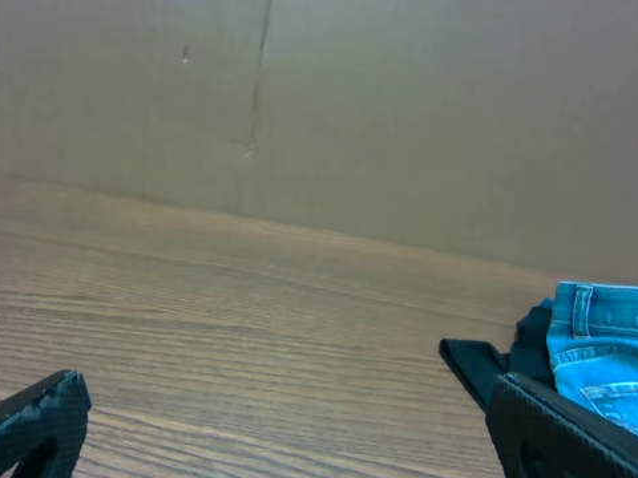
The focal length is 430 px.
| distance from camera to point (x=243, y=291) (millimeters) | 459 |
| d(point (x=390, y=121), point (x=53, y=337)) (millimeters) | 463 |
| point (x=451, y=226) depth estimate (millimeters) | 641 |
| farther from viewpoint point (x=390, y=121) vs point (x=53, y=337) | point (x=390, y=121) |
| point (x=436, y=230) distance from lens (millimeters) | 643 |
